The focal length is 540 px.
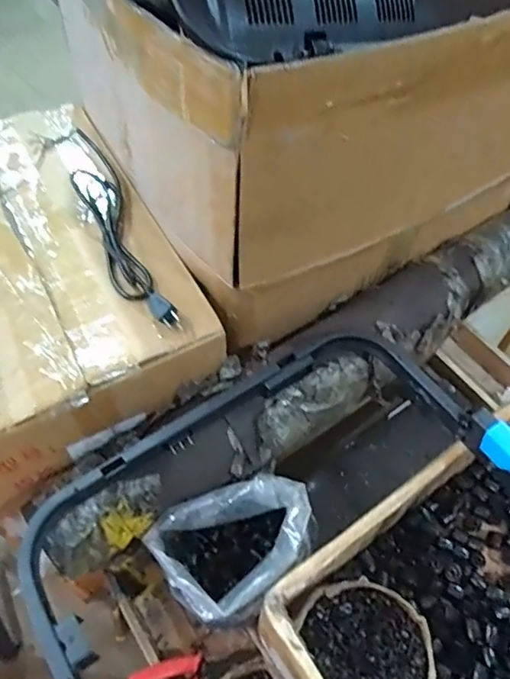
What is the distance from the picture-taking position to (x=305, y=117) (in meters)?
0.482

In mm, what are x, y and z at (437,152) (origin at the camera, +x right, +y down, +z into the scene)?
(215, -221, 631)

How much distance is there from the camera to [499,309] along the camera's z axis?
1.252 m

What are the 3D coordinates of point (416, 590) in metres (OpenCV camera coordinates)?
(0.206, 0.321, 0.683)

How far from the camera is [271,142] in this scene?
1.613 ft

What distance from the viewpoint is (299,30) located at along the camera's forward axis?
47.2 cm

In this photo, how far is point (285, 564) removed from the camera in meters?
0.600

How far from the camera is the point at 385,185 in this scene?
2.078ft

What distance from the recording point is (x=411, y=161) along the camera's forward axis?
0.619 meters

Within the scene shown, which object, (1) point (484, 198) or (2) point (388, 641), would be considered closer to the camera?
(2) point (388, 641)

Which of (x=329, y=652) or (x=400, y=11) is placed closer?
(x=400, y=11)

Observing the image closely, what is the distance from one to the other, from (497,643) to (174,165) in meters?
0.687

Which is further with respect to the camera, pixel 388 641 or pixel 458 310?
pixel 458 310

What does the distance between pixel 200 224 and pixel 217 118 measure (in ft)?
0.514

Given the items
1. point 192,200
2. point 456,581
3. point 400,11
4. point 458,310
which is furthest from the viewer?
point 458,310

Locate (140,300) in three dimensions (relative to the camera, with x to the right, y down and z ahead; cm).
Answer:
(-14.0, -4.8, 65.5)

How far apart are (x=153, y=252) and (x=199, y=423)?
0.237 metres

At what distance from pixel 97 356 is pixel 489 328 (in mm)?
1006

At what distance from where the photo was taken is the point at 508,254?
2.720 ft

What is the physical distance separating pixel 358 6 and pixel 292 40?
0.261 feet

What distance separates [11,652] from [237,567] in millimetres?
875

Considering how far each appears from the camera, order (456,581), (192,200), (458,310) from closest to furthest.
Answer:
1. (192,200)
2. (456,581)
3. (458,310)

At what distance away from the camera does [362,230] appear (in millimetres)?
677
